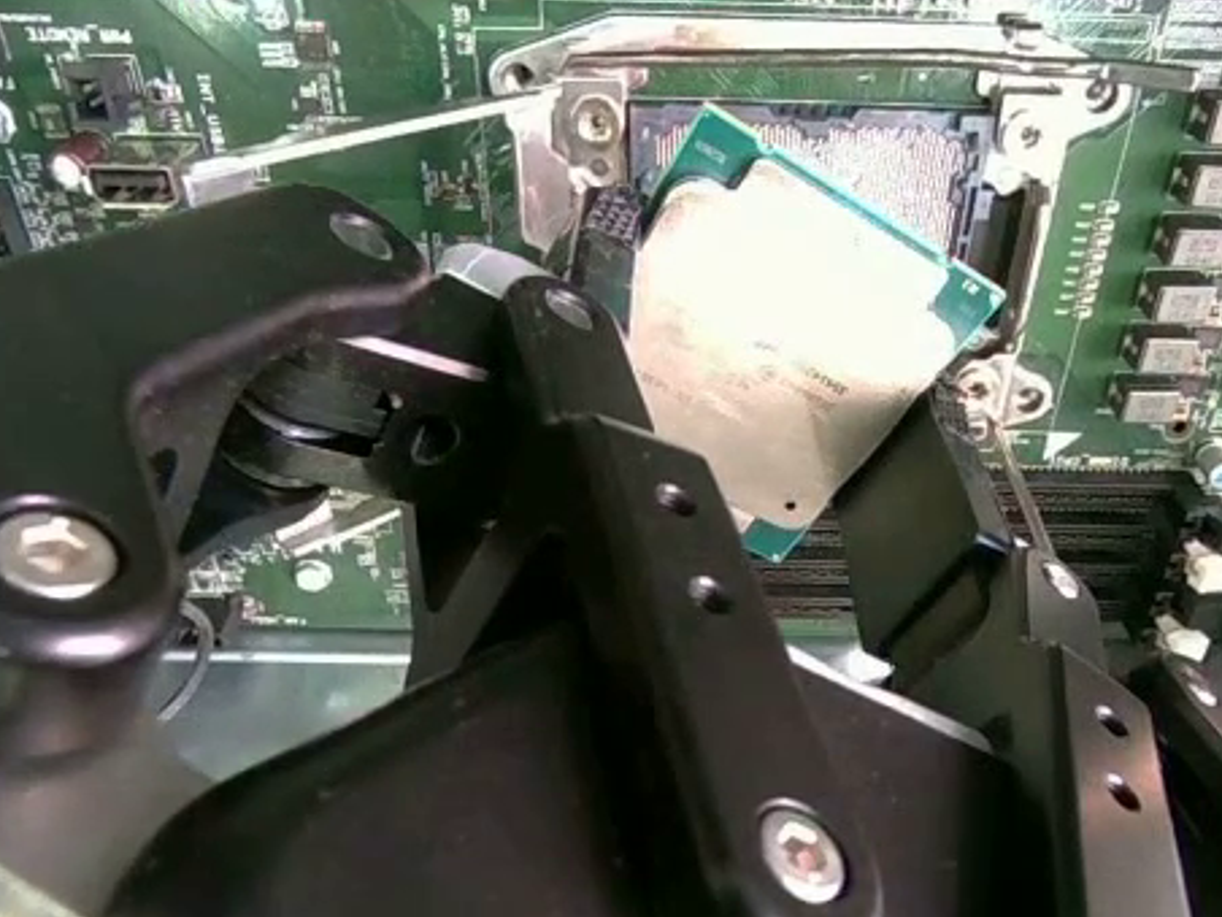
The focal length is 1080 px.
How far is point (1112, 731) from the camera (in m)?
0.10
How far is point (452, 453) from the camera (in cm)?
11.7
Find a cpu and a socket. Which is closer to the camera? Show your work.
Cpu: at (779, 331), depth ~ 14.6 cm
Socket: at (904, 185), depth ~ 18.1 cm
Compare the depths: 14.6 < 18.1
Closer: cpu
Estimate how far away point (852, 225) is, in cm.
13.9
